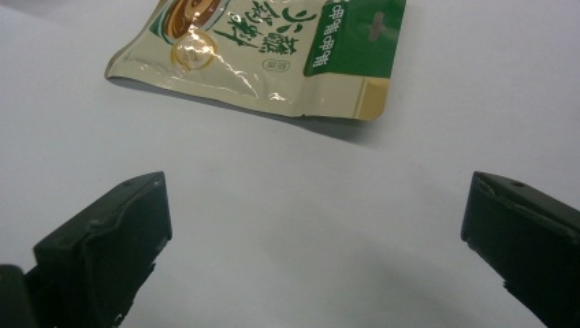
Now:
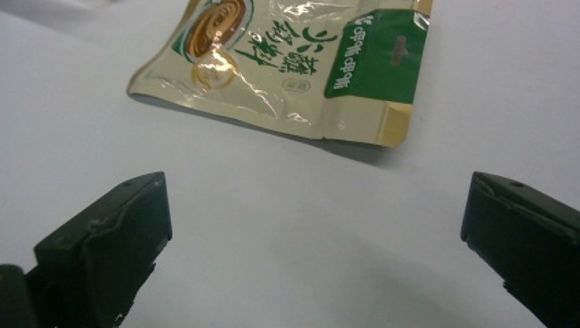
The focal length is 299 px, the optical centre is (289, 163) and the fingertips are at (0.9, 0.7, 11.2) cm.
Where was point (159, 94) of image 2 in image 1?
[138, 77]
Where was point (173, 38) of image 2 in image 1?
[151, 20]
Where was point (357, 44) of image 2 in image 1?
[336, 22]
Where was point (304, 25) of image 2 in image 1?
[284, 5]
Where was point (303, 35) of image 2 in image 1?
[283, 15]
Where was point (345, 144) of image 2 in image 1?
[324, 120]
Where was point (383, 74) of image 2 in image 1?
[361, 50]
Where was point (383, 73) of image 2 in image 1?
[361, 49]
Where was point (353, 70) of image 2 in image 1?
[332, 48]
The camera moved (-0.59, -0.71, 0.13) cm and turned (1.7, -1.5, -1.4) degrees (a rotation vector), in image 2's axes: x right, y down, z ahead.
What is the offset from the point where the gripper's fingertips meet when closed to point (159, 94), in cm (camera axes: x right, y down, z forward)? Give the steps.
Same point in image 1: (138, 77)
Lens distortion: small, but the shift is too small to rely on once the turn is undone
Depth ≈ 18.6 cm
Right of the camera = (x - centre x) · depth / focal length = (159 - 289) · 18.6 / 299 = -8.1 cm
Down from the camera = (y - centre y) · depth / focal length = (94 - 163) · 18.6 / 299 = -4.3 cm
From the fingertips = (right, down, depth) - fingertips = (-8.1, -4.3, 18.6) - (0.9, 0.7, 11.2) = (-9.0, -5.0, 7.4) cm
Would closing now pinch that exact spot? no
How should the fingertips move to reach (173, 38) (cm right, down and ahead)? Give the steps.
Same point in image 1: (151, 20)
Lens distortion: small
Corrected for the turn = (151, 20) rotated by (-1.7, 1.5, 1.4) degrees = (166, 29)
Disparity in y = 29 - 38 = -9 px, too small to triangulate
Depth ≈ 21.5 cm
Right of the camera ≈ -8.5 cm
Down from the camera ≈ -9.1 cm
From the fingertips = (right, down, depth) - fingertips = (-8.5, -9.1, 21.5) - (0.9, 0.7, 11.2) = (-9.4, -9.8, 10.3) cm
Would closing now pinch that exact spot? no
